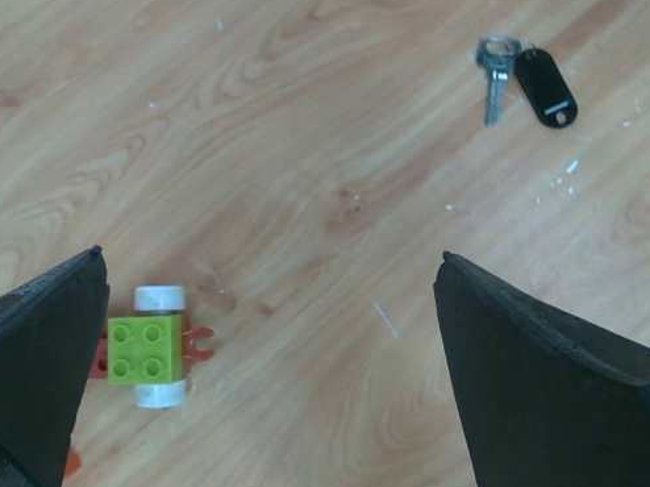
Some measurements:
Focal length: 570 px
The key @ (496, 53): how far in front of the fingers, along the direction the hand points in centimetres? -> 18.8 centimetres ahead.
Operator question: is the key @ (496, 53) on the right of the gripper? Yes or no? -> yes
